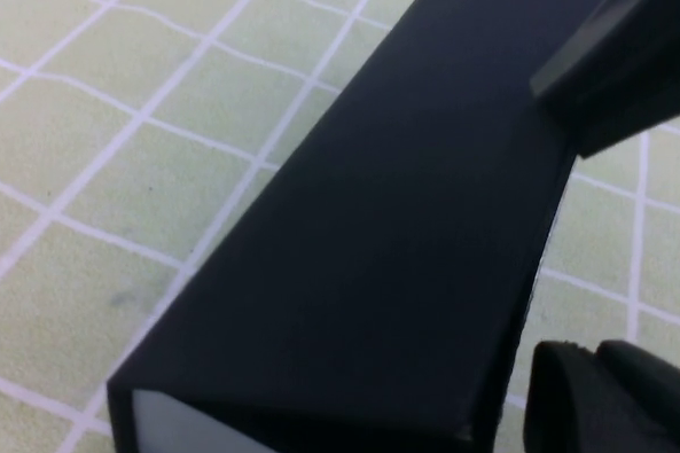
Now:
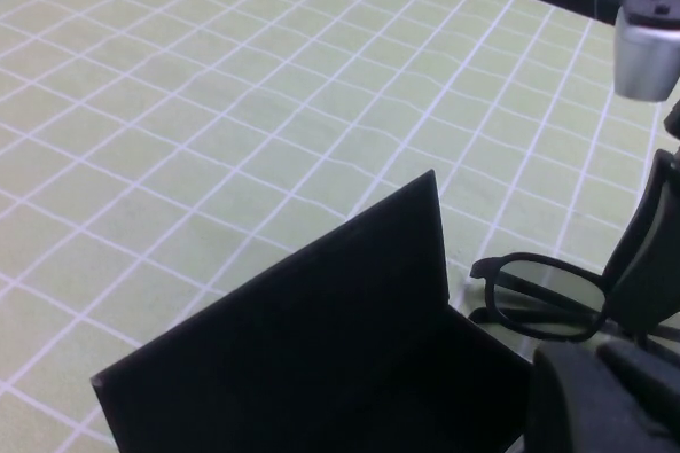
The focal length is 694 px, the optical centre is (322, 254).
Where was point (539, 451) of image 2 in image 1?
on the gripper
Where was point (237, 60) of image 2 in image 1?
out of view
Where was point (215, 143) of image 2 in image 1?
out of view
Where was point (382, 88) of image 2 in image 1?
out of view
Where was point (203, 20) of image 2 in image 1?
out of view
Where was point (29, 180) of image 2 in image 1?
out of view
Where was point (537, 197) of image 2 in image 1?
out of view
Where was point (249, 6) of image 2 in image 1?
out of view
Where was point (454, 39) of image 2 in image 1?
out of view
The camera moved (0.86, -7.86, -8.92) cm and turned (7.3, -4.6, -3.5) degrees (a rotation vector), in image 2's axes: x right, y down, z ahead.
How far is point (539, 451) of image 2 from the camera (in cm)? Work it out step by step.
Same point in image 1: it moves with the camera, so can't triangulate
Depth ≈ 10.4 cm
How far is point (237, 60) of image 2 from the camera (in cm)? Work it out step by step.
Same point in image 1: out of view, so can't triangulate
Depth ≈ 52.1 cm
